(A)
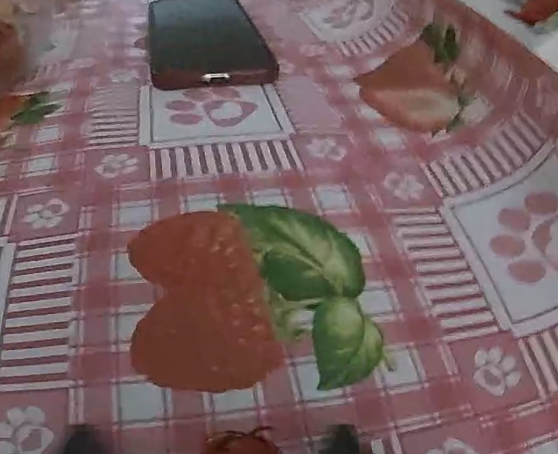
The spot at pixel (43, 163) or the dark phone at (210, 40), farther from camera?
dark phone at (210, 40)
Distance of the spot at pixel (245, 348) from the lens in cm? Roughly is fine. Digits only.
14
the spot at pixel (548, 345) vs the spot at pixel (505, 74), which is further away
spot at pixel (505, 74)
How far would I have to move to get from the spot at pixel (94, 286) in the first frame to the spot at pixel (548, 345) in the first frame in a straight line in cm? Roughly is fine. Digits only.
17
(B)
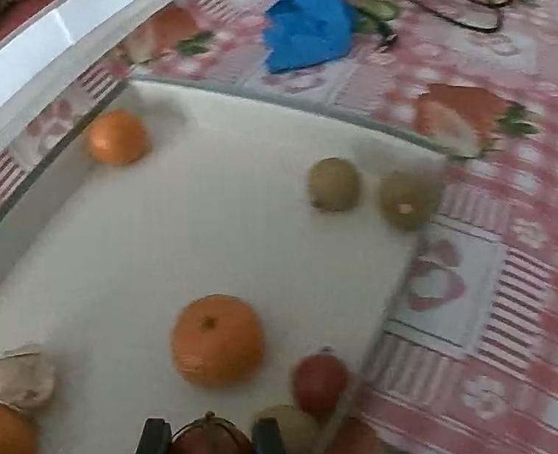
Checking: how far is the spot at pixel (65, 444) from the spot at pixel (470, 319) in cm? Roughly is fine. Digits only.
19
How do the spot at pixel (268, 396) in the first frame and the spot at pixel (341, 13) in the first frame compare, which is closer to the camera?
spot at pixel (268, 396) in the first frame
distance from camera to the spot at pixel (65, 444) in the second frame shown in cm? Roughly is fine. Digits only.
17
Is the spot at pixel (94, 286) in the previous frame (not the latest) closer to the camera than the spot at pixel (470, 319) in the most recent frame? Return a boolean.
True
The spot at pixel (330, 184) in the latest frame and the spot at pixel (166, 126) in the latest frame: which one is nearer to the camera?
spot at pixel (330, 184) in the latest frame
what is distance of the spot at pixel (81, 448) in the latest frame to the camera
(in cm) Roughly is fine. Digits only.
17
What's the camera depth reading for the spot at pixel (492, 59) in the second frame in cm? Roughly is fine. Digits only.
32
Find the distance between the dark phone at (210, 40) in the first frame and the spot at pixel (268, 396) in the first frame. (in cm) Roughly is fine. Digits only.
24
